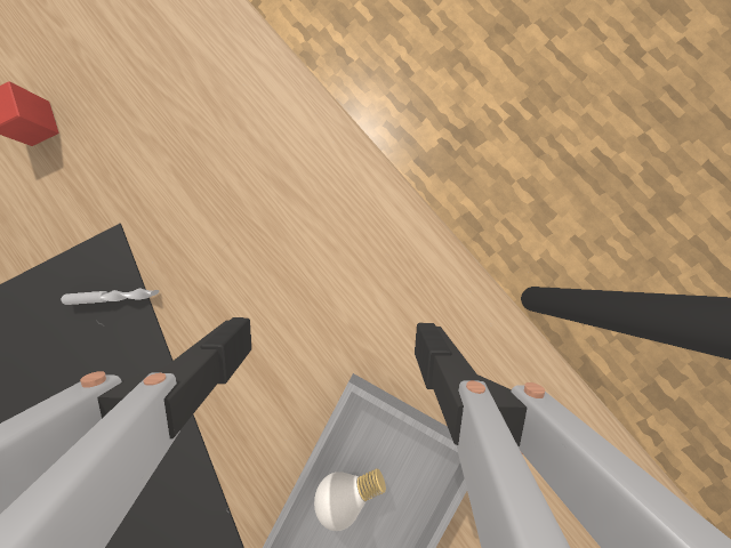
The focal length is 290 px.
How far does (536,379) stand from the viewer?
19.2 centimetres

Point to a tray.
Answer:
[401,462]

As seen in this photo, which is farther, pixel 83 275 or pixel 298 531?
pixel 83 275

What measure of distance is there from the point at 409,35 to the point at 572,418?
55.98 inches

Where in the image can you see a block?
(25, 115)

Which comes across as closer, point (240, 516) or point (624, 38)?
point (240, 516)

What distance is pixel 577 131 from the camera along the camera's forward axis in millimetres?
1037

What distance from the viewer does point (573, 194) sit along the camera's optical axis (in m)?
1.035

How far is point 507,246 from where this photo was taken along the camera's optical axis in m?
1.059

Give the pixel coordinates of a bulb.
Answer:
(345, 497)

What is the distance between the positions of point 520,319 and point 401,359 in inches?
3.31

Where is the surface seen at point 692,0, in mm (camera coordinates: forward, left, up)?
(1000, -1130, 945)

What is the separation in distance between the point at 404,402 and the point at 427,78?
4.097 feet

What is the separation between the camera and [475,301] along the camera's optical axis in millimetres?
197

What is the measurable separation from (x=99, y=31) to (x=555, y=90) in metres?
1.302

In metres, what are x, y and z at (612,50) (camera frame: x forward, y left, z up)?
(1.028, -0.878, 0.792)

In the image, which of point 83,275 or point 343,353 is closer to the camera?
point 343,353

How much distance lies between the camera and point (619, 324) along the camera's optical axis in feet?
1.914

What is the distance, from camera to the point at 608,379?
101.0 centimetres

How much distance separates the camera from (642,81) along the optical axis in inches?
39.94
